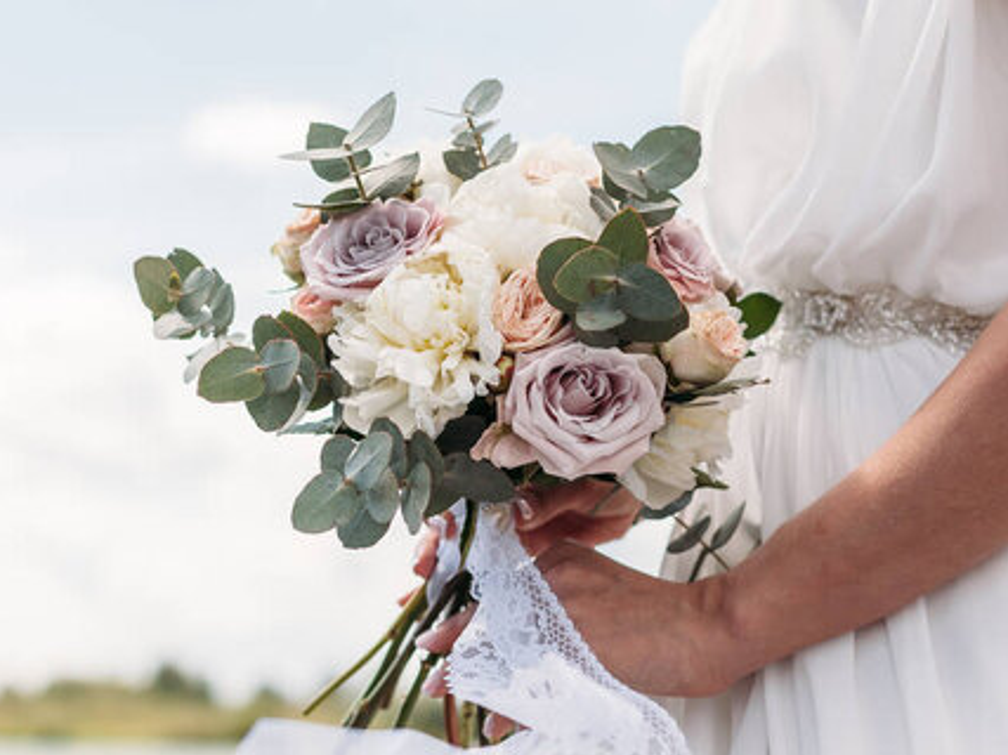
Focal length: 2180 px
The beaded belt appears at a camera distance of 105 cm.
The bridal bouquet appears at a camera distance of 94 cm.
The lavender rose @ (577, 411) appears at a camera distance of 92 cm.
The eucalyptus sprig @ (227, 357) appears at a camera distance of 96 cm.
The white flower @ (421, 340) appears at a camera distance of 93 cm.
